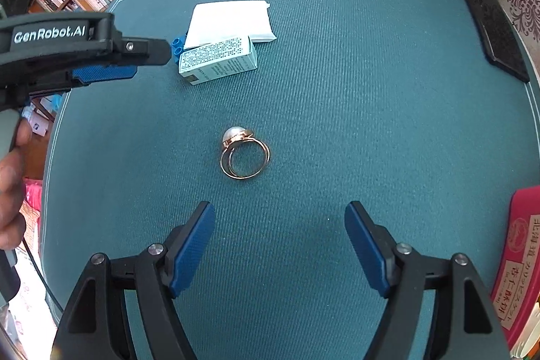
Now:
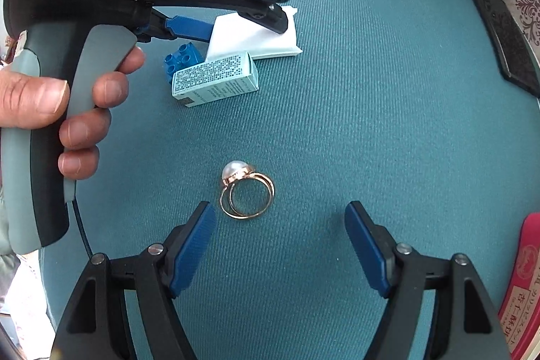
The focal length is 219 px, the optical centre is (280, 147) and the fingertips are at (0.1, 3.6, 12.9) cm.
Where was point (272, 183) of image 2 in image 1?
[268, 148]
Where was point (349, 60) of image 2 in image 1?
[339, 43]
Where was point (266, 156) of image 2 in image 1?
[263, 125]
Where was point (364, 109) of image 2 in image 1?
[351, 84]
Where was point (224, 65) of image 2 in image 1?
[226, 45]
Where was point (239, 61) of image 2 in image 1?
[240, 42]
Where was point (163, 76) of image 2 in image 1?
[170, 57]
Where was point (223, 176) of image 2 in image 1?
[224, 139]
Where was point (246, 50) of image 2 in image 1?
[246, 33]
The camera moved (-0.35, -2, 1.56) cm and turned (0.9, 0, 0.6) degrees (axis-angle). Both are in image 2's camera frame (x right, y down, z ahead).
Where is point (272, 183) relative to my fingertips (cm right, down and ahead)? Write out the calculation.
In image 1: (268, 148)
Lens distortion: small
Without the rotation = (268, 148) rotated by (-0.9, 0, -0.6) degrees = (268, 152)
Parallax in y = 152 - 183 = -31 px
Pixels from centre = 152 - 147 = 5 px
Depth = (focal length · move down - pixels from centre · move ahead) / parallax = (219 · (-2) - 5 · 1.56) / (-31) = (-438 - 7.8) / (-31) = -445.8 / (-31) = 14.4 cm
Right of the camera = (x - centre x) · depth / focal length = (272 - 280) · 14.4 / 219 = -0.5 cm
Down from the camera = (y - centre y) · depth / focal length = (183 - 147) · 14.4 / 219 = 2.4 cm
Offset = (right, down, depth) - fingertips = (-0.5, 2.4, 14.4) - (0.1, 3.6, 12.9) = (-0.6, -1.2, 1.5) cm
Between the fingers? no
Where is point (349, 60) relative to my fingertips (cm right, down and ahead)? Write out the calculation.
In image 1: (339, 43)
Lens distortion: too large to triangulate
Depth ≈ 15.3 cm
Right of the camera ≈ 5.4 cm
Down from the camera ≈ -6.7 cm
Offset = (right, down, depth) - fingertips = (5.4, -6.7, 15.3) - (0.1, 3.6, 12.9) = (5.3, -10.3, 2.4) cm
Between the fingers? no
